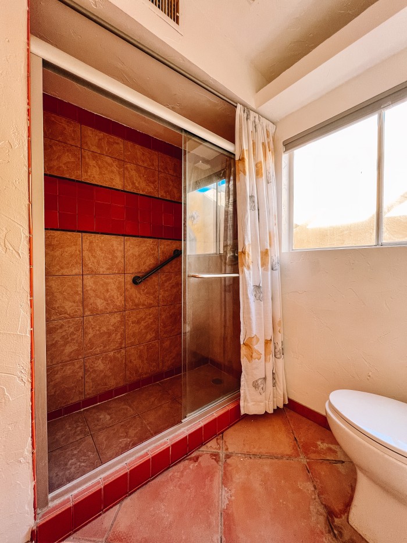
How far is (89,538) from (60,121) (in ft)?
7.23

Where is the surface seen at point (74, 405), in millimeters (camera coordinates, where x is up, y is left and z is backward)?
(-971, 939, -1564)

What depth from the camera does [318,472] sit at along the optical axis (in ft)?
3.57

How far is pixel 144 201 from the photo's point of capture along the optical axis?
1.88 metres

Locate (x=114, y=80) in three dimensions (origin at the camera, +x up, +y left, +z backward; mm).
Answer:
(843, 393, -950)

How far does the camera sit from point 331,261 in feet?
4.34

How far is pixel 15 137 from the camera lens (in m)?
0.72

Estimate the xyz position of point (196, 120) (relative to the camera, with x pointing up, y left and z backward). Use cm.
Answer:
(107, 5, -152)

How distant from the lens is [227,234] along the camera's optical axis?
4.98 ft

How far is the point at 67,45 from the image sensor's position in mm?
1002

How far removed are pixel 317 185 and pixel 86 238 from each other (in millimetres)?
1665

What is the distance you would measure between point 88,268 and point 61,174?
0.67m

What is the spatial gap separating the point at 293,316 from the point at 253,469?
2.93 ft

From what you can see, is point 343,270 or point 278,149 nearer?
point 343,270

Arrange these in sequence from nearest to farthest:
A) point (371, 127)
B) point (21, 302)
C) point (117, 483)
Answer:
point (21, 302) → point (117, 483) → point (371, 127)

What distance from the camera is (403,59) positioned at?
105cm

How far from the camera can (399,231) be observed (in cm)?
113

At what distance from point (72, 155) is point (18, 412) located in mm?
1553

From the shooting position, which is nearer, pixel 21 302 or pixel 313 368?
pixel 21 302

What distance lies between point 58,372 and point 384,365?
2.02 metres

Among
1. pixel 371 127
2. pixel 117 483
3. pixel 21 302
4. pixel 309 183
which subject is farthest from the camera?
pixel 309 183

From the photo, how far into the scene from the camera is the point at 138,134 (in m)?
1.81

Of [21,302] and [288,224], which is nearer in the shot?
[21,302]
